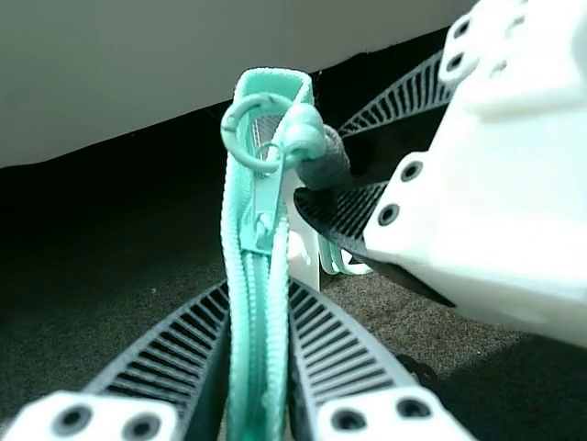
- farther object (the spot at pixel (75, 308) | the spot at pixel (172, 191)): The spot at pixel (172, 191)
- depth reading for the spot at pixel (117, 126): 43.8 centimeters
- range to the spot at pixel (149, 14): 37.1 centimeters
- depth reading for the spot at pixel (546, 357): 29.7 centimeters
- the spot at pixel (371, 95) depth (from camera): 47.2 centimeters
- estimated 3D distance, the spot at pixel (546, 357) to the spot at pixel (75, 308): 36.1 centimeters
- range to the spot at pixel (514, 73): 8.9 centimeters
